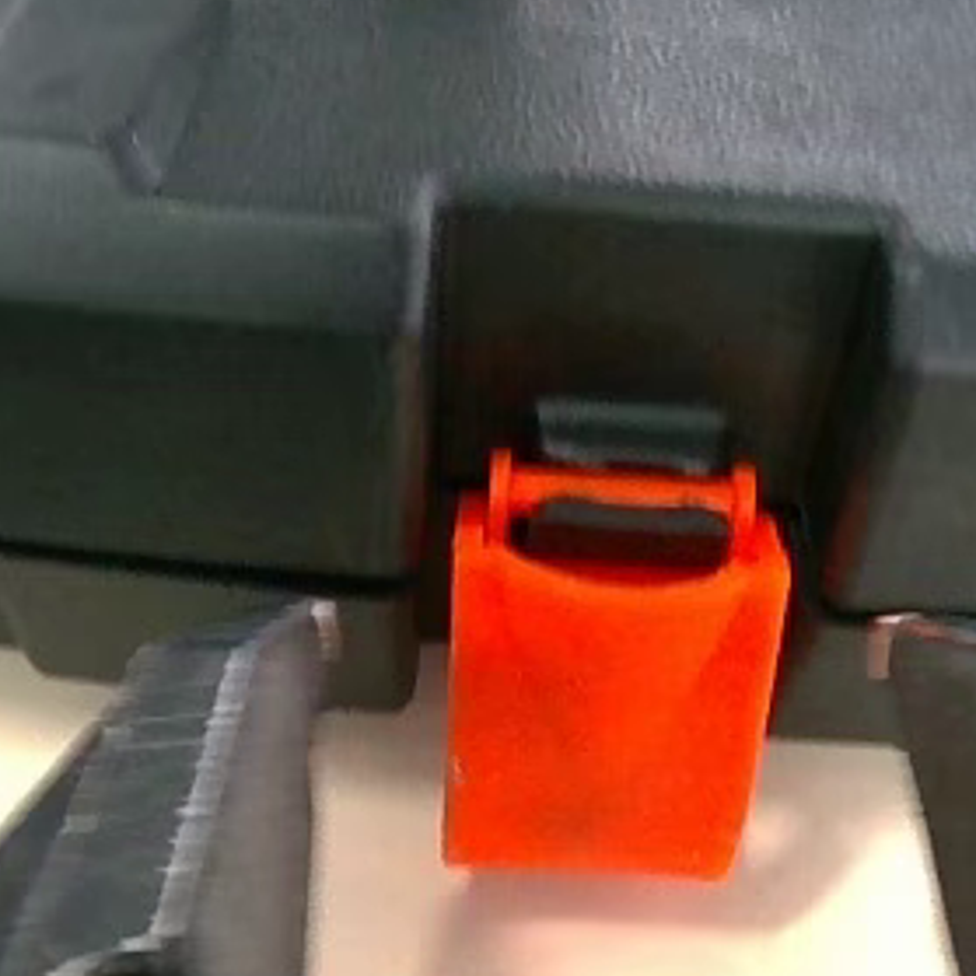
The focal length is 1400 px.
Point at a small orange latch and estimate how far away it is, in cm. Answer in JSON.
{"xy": [606, 662], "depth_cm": 11.6}
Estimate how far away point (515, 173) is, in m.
0.103
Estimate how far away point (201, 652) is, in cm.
9.7
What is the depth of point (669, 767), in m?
0.124
